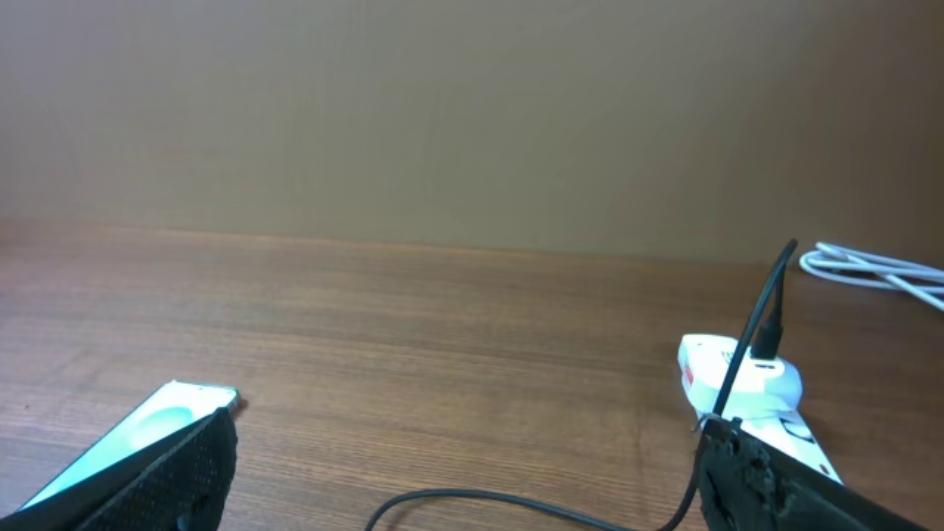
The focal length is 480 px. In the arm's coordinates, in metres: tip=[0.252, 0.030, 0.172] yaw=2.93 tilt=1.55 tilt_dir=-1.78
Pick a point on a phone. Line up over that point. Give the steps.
Phone: at (182, 403)
Spot straight below the gripper: below the image
Error right in the image ~ -0.217 m
Error up in the image ~ 0.206 m
Image right, in the arm's axes = (cos(yaw), sin(yaw)) = (cos(2.93), sin(2.93)) = (-0.978, 0.210)
Image up, in the arm's axes = (-sin(yaw), cos(yaw)) = (-0.210, -0.978)
Move = error right * image right + error up * image up = -0.217 * (-0.978, 0.210) + 0.206 * (-0.210, -0.978) = (0.169, -0.247) m
New position = tip + move = (0.252, 0.030) + (0.169, -0.247) = (0.421, -0.217) m
Distance to move = sqrt(0.169**2 + (-0.247)**2) = 0.299 m
Already lined up (within 0.02 m)? 0.299 >= 0.02, so no
